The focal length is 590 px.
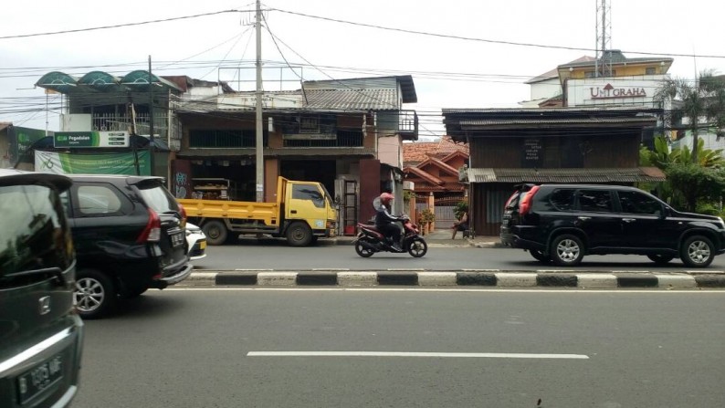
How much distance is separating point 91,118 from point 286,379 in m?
23.3

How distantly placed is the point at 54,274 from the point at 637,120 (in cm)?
2213

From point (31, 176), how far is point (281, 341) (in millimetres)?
3233

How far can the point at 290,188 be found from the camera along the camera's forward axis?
57.7 ft

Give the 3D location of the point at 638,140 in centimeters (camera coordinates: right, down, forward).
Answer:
(1042, -241, 2238)

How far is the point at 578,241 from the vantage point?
456 inches

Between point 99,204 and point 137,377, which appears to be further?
point 99,204

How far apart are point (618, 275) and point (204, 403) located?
7.57 metres

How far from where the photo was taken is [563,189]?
11.9 metres

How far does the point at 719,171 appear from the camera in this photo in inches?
838

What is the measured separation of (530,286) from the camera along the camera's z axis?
9.36m

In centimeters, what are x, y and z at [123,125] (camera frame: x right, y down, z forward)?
(-986, -324, 2450)

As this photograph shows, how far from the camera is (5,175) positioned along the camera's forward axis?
9.36 feet

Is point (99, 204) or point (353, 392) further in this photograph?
point (99, 204)

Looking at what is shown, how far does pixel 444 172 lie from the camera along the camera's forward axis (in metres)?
40.7

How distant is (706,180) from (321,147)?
14.1 metres

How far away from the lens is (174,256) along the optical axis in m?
7.12

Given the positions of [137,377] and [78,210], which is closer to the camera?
[137,377]

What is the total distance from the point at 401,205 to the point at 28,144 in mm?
17954

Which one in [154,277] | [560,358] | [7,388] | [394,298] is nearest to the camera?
[7,388]

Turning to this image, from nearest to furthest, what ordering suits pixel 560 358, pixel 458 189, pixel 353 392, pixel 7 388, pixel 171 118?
pixel 7 388, pixel 353 392, pixel 560 358, pixel 171 118, pixel 458 189

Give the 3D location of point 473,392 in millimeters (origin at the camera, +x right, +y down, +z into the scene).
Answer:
(820, 1398, 4387)

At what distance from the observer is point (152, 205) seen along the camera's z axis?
7.04 metres
